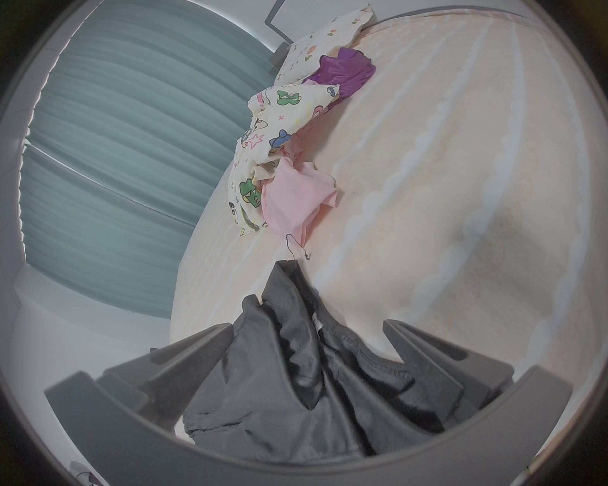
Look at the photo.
**Which one's nearer, the spot at pixel (163,252) or the spot at pixel (395,232)? Answer in a sentence.**
The spot at pixel (395,232) sits closer.

**How much larger is the depth of the spot at pixel (287,218) than that of the spot at pixel (272,350) (inches)? Answer in a sentence.**
The spot at pixel (287,218) is 1.5 inches farther back.

**Pick the farther one: the spot at pixel (363,125) or the spot at pixel (347,341). Answer in a sentence.**
I think the spot at pixel (363,125).

**So how far away from us is the spot at pixel (395,254) in this picture (inches)? Answer in a sentence.**
I'd say 4.4 inches.

**Now find how far the spot at pixel (395,232) is from the spot at pixel (287,218). Answer in inches. Tell me briefly.**
~4.2 inches

**How far would I have to move to get from the spot at pixel (163,252) to the spot at pixel (272,350) in a straight line (inches)? Answer in a sentence.**
My estimate is 76.9 inches.

**Measure the straight-line distance from the spot at pixel (347,341) to the spot at pixel (395,254). Answer in inches. Tell me briefly.**
roughly 2.9 inches

